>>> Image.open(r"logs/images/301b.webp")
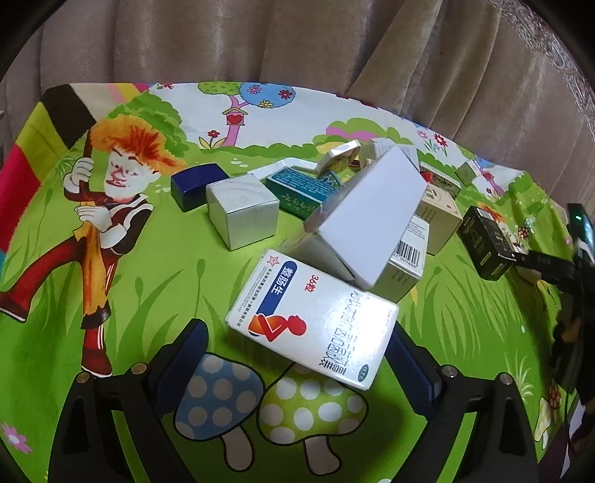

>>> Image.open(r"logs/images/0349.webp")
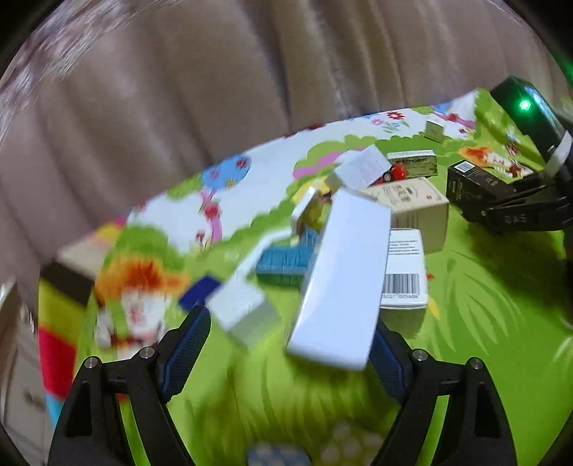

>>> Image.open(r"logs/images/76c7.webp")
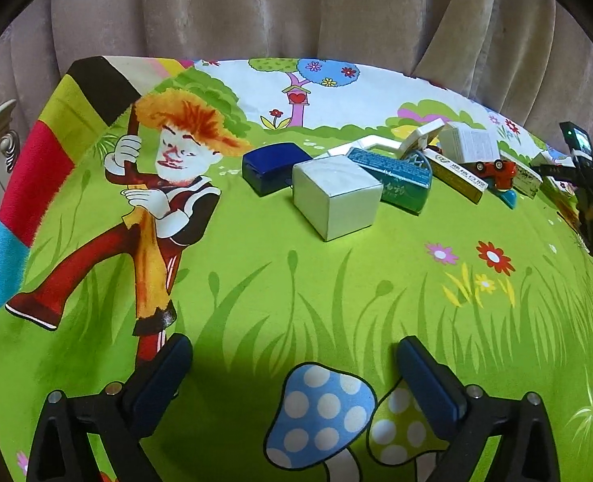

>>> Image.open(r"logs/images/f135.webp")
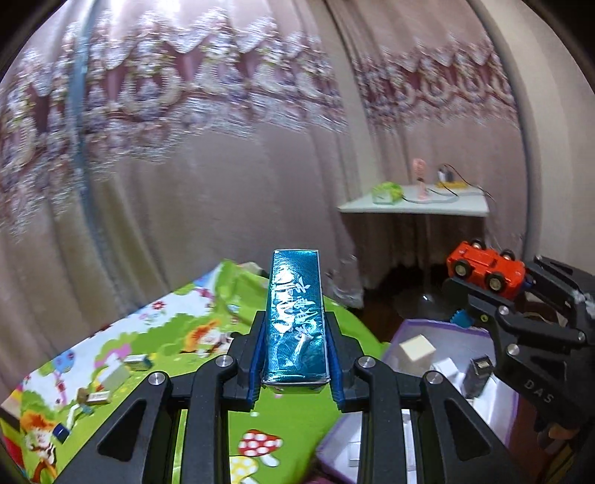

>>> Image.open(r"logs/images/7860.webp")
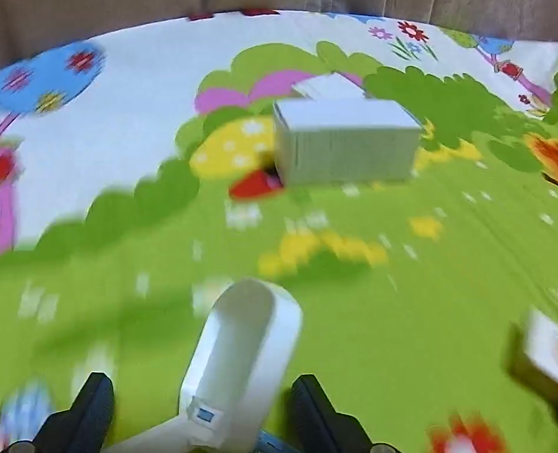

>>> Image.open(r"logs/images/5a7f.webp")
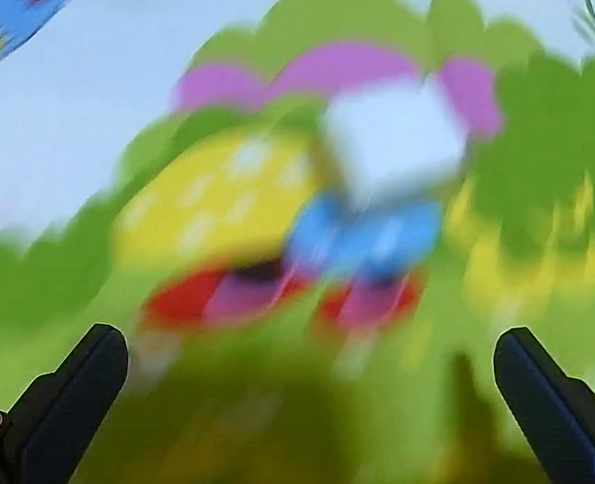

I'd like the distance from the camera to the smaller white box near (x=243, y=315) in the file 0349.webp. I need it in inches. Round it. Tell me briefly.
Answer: It's roughly 6 inches from the lens.
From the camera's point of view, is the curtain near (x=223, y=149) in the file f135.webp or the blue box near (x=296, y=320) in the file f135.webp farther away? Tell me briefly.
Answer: The curtain.
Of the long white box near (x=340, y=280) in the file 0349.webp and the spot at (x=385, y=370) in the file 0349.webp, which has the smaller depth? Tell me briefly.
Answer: The spot at (x=385, y=370) in the file 0349.webp is closer to the camera.
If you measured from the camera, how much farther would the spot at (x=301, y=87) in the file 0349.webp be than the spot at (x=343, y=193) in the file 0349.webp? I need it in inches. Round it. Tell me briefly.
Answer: My estimate is 9 inches.
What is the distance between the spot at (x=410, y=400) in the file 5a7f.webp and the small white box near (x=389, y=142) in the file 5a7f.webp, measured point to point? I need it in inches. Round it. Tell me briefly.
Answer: About 3 inches apart.
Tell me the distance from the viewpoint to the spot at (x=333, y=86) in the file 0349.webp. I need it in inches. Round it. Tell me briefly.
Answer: 14 inches.
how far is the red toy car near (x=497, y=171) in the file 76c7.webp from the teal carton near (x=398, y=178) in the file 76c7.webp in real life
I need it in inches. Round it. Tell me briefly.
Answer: Somewhere around 6 inches.
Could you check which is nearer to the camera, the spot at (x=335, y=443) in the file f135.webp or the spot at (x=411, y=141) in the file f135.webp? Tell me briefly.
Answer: The spot at (x=335, y=443) in the file f135.webp, I think.
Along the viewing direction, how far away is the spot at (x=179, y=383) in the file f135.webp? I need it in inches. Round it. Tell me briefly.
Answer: It's 3 inches away.
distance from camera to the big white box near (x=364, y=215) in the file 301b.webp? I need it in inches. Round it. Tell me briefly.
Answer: Close to 4 inches.
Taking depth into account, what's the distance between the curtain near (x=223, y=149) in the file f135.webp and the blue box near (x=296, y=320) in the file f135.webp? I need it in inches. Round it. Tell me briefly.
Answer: Somewhere around 29 inches.
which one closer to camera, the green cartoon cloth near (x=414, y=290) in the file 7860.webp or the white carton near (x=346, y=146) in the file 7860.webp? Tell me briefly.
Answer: The green cartoon cloth, by the look of it.
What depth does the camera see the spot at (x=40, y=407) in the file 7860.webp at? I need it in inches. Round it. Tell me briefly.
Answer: 4 inches or so.
